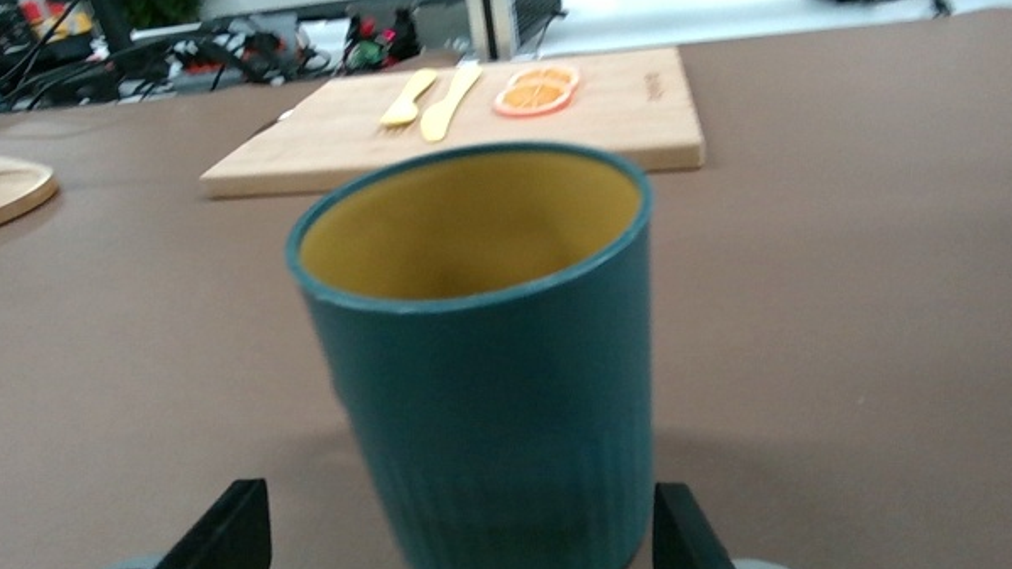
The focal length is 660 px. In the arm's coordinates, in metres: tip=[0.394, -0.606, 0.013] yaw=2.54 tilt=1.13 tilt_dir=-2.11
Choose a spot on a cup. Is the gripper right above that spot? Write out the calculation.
Cup: at (478, 367)
Where the gripper would land: (472, 566)
Offset right in the picture ≈ 0.014 m
Offset up in the picture ≈ -0.016 m, after correcting for the viewing angle (in raw pixels, the point is above the landing spot)
Picture right, in the arm's axes = (cos(yaw), sin(yaw)) = (cos(2.54), sin(2.54)) = (-0.824, 0.566)
Picture up, in the arm's axes = (-sin(yaw), cos(yaw)) = (-0.566, -0.824)
Move = offset right * picture right + offset up * picture up = 0.014 * (-0.824, 0.566) + (-0.016) * (-0.566, -0.824) = (-0.002, 0.021) m
Goal = tip + move = (0.394, -0.606) + (-0.002, 0.021) = (0.392, -0.585) m
Length of the move = sqrt((-0.002)^2 + 0.021^2) = 0.021 m
Lined up (within 0.02 m)? 0.021 >= 0.02, so no
